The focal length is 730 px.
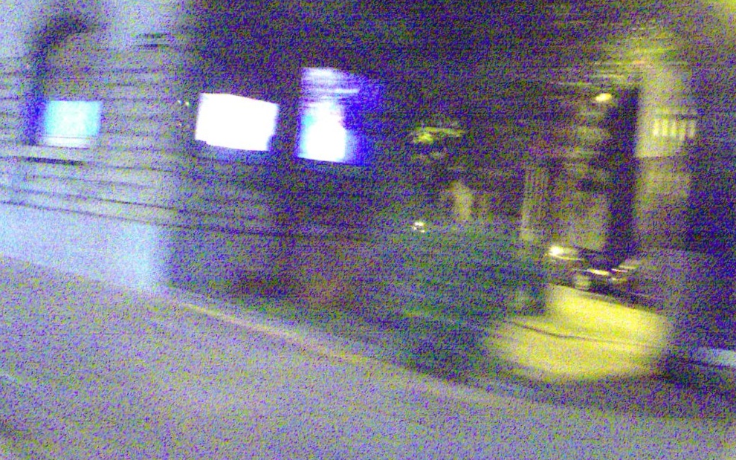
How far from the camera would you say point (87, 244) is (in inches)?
376

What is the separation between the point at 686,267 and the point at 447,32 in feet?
12.4

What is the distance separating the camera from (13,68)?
10.9 m

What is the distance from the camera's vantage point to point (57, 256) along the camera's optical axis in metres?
9.95

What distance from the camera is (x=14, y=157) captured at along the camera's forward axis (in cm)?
1079

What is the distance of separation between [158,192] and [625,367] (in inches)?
235

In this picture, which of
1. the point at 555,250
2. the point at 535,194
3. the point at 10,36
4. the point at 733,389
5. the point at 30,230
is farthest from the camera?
the point at 535,194

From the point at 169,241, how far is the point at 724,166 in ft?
20.8

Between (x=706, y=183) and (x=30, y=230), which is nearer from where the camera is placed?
(x=706, y=183)

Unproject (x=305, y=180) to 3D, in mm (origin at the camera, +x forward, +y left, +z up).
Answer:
(9730, 783, 625)

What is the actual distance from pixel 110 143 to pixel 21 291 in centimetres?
208

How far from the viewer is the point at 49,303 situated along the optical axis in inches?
308

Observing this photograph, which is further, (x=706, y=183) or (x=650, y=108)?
(x=650, y=108)

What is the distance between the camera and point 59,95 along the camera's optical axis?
35.0 ft

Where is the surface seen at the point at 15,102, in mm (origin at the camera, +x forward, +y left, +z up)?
(10867, 4864, 1724)

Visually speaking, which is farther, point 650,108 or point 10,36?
point 650,108

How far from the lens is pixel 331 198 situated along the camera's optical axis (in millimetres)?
10032

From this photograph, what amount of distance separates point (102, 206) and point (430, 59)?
4.81 metres

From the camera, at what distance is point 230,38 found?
366 inches

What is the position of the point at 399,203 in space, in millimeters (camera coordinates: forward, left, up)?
(7484, -335, 256)

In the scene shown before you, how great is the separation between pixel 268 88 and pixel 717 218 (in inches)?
225

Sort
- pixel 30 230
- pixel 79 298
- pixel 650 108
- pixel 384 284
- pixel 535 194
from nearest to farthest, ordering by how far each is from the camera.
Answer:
pixel 384 284 < pixel 79 298 < pixel 30 230 < pixel 535 194 < pixel 650 108

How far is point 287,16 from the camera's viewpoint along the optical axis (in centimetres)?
937
